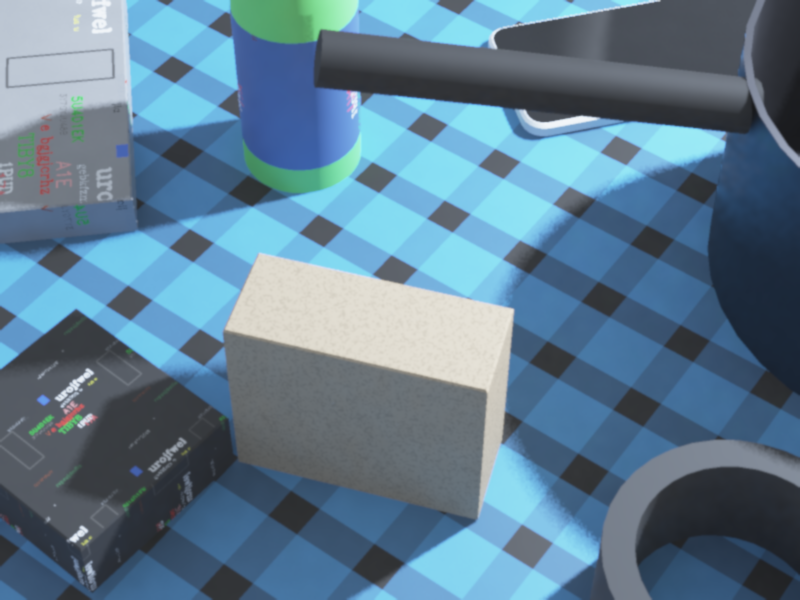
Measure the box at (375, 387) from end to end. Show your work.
True size ≈ 11.0 cm
Opposite edges: (225, 354), (503, 416)
Size in pixels = √((503 − 225)² + (416 − 354)²) = 285 px
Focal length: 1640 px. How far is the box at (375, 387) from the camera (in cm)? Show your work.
Distance from the camera = focal length × true size ÷ size in pixels = 1640 × 11.0 ÷ 285 = 63.3 cm
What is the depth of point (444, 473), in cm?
62.4
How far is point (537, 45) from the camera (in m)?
0.807
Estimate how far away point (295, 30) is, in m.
0.679
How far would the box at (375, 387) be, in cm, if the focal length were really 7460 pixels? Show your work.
Distance from the camera = focal length × true size ÷ size in pixels = 7460 × 11.0 ÷ 285 = 287.9 cm
